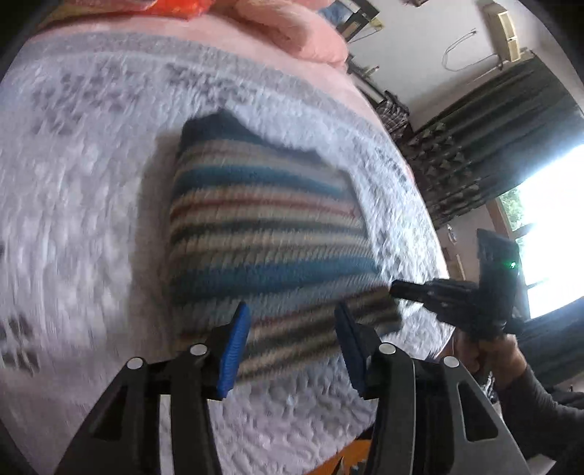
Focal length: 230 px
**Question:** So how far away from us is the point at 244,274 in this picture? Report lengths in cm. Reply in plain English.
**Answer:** I'd say 15.6 cm.

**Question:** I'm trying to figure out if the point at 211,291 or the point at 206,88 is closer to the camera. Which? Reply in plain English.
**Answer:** The point at 211,291 is closer to the camera.

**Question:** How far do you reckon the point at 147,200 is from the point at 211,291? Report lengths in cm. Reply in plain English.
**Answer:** Close to 10.1 cm.

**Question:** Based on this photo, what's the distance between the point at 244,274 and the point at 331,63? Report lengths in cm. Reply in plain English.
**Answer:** Just about 117.2 cm.

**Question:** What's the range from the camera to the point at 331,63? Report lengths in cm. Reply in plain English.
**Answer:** 82.2 cm.

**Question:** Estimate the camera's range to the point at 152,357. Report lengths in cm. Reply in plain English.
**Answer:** Looks like 12.0 cm.

